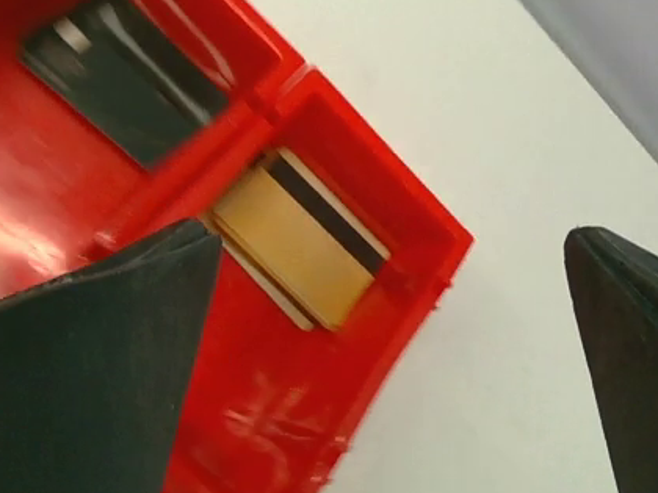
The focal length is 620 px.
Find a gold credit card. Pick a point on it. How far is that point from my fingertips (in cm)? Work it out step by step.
Where the fingertips would meet: at (389, 238), depth ~ 14.9 cm
Gold credit card: at (281, 213), depth ~ 32.5 cm
Forward = object depth - fingertip depth = 32.5 - 14.9 = 17.6 cm
Right of the fingertips ~ -6.0 cm
Down from the fingertips ~ 0.9 cm
Distance = sqrt(forward**2 + right**2 + down**2) = sqrt(17.6**2 + (-6.0)**2 + 0.9**2) = 18.6 cm
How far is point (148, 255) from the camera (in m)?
0.116
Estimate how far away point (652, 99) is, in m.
0.529
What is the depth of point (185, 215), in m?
0.241
